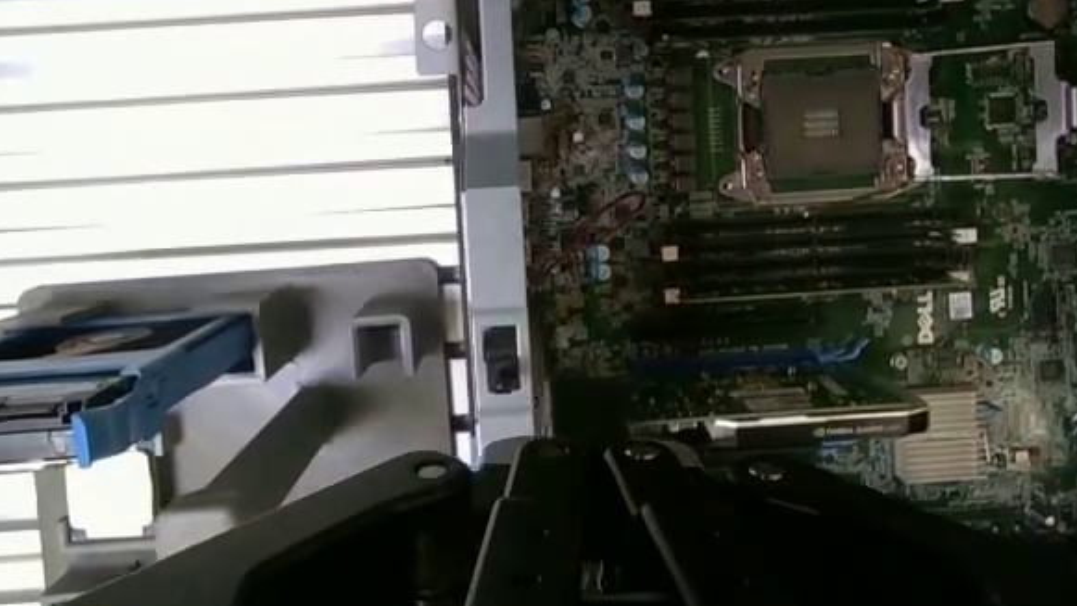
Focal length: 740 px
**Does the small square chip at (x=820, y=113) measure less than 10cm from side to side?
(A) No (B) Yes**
B

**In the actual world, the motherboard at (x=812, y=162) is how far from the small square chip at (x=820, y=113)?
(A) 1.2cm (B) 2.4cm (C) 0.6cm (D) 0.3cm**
B

